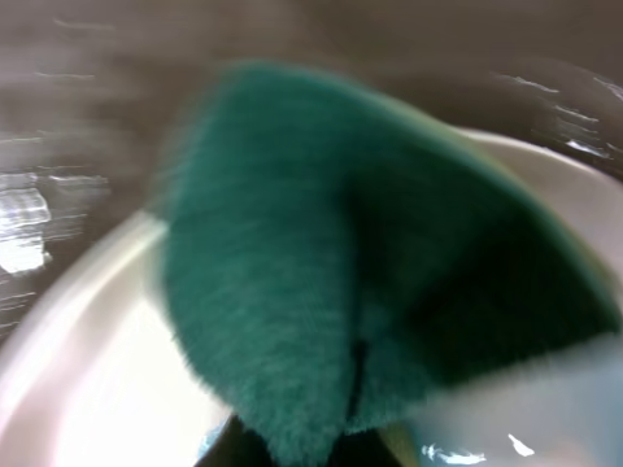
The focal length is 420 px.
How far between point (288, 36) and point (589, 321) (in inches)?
4.38

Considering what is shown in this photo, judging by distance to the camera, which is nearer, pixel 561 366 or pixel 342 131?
pixel 342 131

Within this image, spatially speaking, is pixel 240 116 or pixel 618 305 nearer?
pixel 240 116

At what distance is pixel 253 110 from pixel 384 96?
3.2 centimetres

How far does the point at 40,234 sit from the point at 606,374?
0.150m

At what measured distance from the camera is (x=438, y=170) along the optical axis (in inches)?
4.18

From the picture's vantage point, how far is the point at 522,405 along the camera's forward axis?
0.116m

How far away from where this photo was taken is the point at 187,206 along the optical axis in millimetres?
91

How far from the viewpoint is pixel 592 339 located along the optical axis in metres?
0.119

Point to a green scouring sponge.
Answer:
[340, 286]

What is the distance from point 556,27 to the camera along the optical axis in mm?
110

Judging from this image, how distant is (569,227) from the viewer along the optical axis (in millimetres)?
113

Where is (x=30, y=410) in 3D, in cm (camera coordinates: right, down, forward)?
(-6.3, 3.9, 9.2)

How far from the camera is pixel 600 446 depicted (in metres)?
0.117

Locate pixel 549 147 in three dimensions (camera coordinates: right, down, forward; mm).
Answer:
(63, -23, 112)

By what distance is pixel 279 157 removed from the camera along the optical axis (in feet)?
0.308

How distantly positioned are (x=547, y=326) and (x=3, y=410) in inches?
5.40
